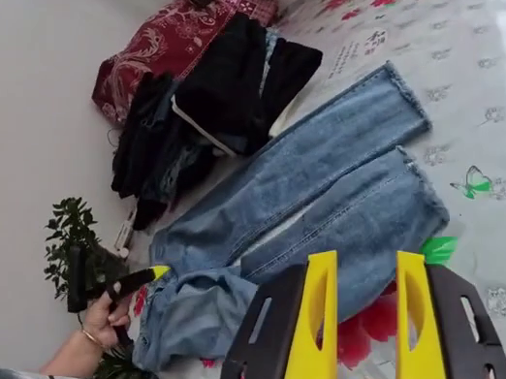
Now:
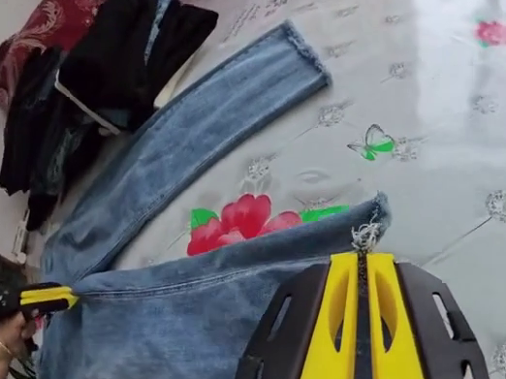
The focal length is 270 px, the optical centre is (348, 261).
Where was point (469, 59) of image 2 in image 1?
out of view
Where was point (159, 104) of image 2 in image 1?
[273, 133]
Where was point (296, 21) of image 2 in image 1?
[396, 63]
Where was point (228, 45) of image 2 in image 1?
[333, 81]
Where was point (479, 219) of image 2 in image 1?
out of view
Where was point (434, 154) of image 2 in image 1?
out of view
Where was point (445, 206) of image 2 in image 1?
out of view
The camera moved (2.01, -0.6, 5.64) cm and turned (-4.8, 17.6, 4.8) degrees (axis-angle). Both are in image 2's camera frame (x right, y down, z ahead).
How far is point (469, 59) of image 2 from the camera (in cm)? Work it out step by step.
In image 1: out of view, so can't triangulate
Estimated depth ≈ 29.4 cm
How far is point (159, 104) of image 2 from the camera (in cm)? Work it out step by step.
In image 1: (273, 133)
Lens distortion: too large to triangulate
Estimated depth ≈ 46.1 cm
